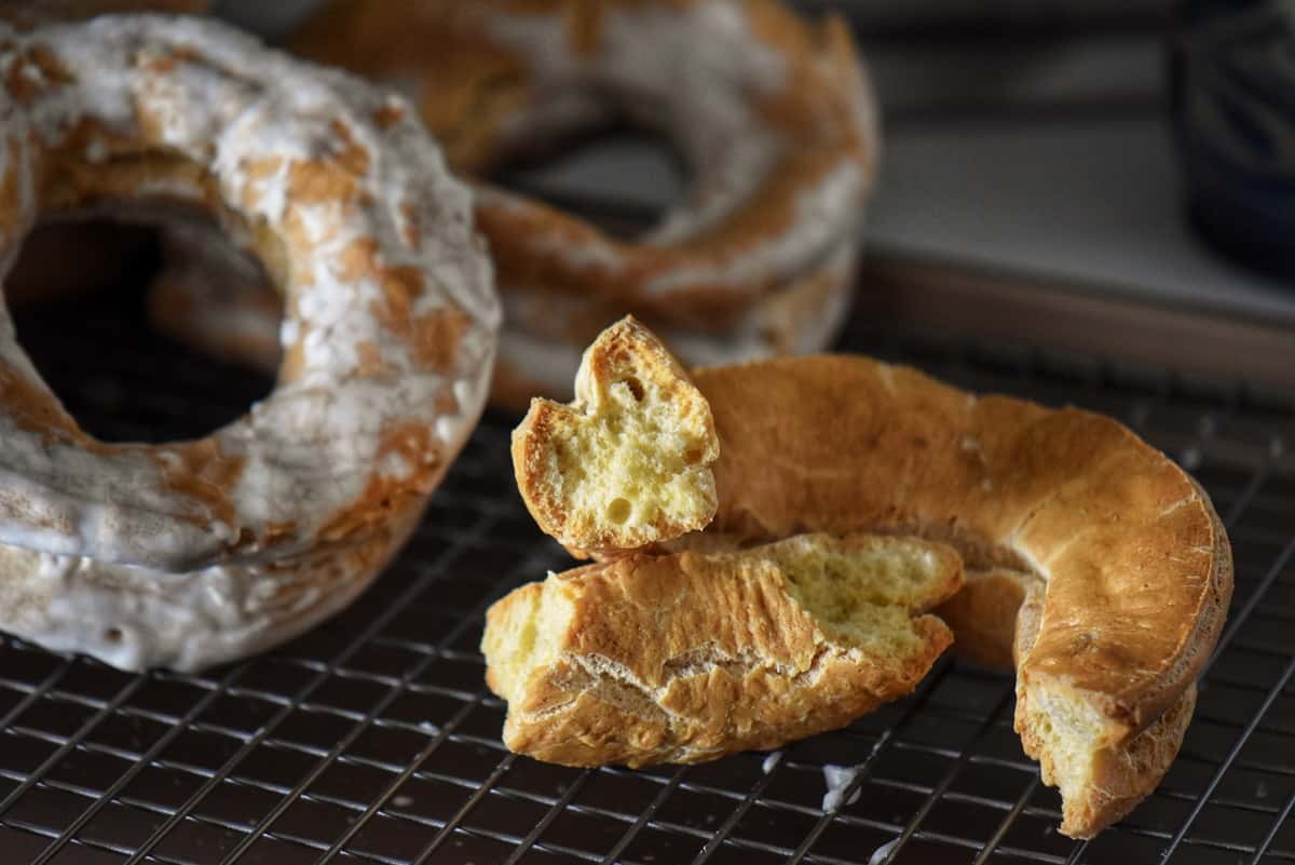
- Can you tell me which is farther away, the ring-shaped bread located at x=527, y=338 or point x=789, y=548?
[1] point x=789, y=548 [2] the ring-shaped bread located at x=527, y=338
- 2
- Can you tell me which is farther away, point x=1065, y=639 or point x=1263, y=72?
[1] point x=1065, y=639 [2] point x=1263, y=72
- 2
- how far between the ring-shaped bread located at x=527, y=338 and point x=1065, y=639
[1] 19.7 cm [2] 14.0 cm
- 2
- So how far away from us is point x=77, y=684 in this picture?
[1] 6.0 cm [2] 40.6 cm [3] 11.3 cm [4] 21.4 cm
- 2
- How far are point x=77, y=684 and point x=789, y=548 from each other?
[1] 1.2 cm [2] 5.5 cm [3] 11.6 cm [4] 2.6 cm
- 3
